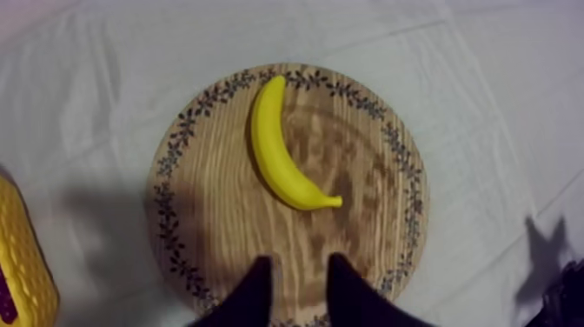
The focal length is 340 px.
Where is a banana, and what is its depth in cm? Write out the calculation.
Pixel: (278, 152)
Edges: (257, 95), (312, 208)
Span in the image = sqrt((312 - 257)^2 + (208 - 95)^2) = 126 px
True span: about 14.6 cm
Depth = focal length * true span / span in the image = 340 * 14.6 / 126 = 39.4 cm
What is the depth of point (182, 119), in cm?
38.5
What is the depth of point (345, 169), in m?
0.408
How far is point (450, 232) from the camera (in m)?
0.413
